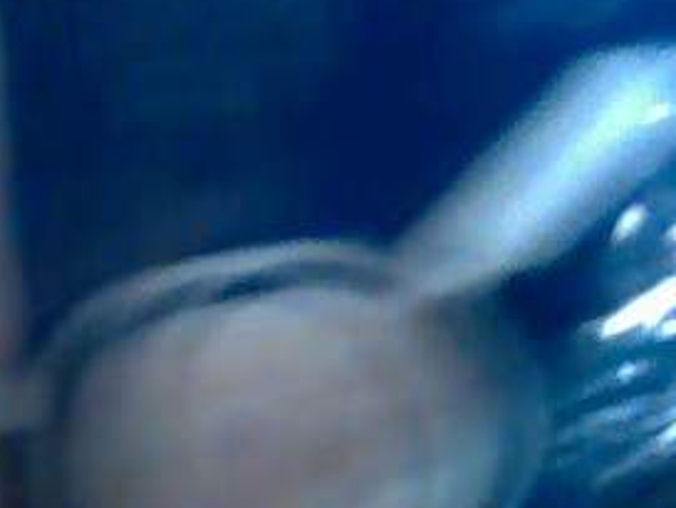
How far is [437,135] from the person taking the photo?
0.091 meters

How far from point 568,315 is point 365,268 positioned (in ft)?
0.089

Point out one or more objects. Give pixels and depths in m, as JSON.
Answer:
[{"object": "blue pack", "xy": [288, 112], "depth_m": 0.088}]

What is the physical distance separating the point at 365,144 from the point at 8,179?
3.9 centimetres

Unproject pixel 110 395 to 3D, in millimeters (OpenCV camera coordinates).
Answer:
(-26, 16, 91)

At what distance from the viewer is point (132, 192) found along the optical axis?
0.289ft

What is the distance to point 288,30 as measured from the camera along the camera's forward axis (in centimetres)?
8.7

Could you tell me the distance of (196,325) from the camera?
0.091 m

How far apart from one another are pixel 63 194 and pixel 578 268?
0.060 m

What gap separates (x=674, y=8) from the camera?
0.091 meters

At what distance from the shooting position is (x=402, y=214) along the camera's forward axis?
9.2 cm

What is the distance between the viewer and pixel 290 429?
0.304 ft

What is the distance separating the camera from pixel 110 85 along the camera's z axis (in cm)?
8.6

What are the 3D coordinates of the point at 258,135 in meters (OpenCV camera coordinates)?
(-0.009, -0.013, 0.088)

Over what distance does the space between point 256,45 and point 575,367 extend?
0.180 ft
